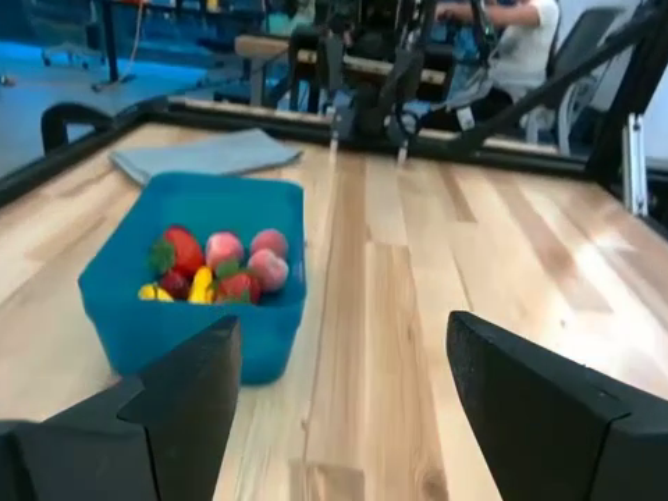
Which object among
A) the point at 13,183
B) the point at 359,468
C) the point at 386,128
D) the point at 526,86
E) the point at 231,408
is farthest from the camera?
the point at 526,86

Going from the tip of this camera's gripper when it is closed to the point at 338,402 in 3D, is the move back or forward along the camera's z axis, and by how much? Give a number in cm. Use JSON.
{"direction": "forward", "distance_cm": 16.7}

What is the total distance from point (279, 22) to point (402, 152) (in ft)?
5.963

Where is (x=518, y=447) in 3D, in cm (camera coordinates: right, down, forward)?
(3.2, 3.4, 7.9)

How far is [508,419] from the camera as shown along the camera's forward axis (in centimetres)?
8.2

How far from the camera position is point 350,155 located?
70.3cm

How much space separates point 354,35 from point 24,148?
2.979m

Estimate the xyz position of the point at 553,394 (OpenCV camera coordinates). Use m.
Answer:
(0.033, 0.022, 0.069)

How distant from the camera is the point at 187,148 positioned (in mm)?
600

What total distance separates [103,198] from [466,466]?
0.423 m

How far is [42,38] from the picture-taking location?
14.577 feet

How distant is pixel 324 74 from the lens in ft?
1.689

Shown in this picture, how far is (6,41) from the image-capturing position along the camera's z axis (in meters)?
4.428

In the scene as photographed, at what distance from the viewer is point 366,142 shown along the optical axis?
718 mm

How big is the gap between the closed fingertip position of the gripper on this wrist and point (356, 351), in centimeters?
21.6

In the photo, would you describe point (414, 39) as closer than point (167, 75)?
Yes

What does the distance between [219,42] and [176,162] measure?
425.3cm

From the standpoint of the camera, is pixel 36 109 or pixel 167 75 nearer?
pixel 36 109

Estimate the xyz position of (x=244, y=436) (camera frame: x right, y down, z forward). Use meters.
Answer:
(-0.050, 0.103, 0.245)

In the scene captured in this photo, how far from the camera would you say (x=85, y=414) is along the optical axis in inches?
2.28

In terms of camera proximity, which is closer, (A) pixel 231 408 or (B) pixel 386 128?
(A) pixel 231 408

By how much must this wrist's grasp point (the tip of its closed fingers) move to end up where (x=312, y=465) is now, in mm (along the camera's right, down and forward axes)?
(-14, 94, 127)

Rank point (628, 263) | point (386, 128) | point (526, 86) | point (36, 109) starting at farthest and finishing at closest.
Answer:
point (36, 109) > point (526, 86) > point (386, 128) > point (628, 263)

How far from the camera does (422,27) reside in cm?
51.5

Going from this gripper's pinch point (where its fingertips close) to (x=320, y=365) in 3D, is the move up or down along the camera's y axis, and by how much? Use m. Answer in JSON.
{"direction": "down", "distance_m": 0.057}

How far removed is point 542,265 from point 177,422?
469 millimetres

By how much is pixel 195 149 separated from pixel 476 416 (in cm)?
57.8
